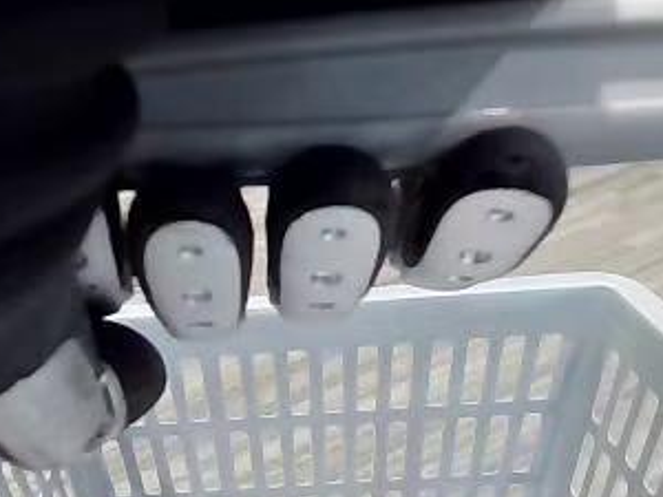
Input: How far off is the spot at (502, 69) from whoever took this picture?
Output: About 3.2 in.
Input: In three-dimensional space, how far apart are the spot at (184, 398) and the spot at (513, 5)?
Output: Approximately 10.0 in.
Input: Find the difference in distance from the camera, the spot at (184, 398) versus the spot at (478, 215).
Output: The spot at (184, 398) sits 8.4 in further back.
